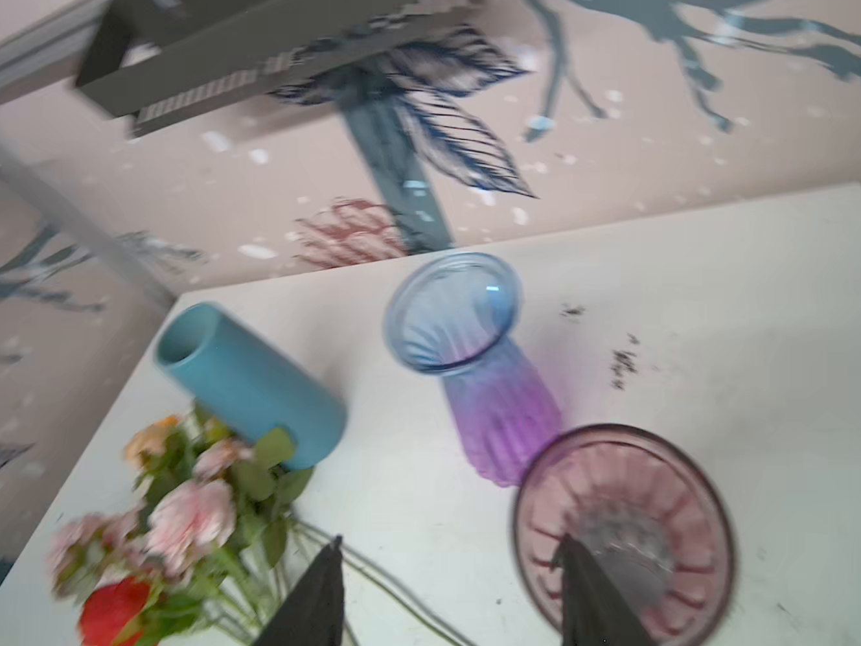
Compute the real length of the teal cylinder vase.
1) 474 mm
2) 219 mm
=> 2) 219 mm
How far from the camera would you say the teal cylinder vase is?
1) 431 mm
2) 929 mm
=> 1) 431 mm
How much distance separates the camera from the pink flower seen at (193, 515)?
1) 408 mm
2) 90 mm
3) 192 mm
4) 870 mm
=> 1) 408 mm
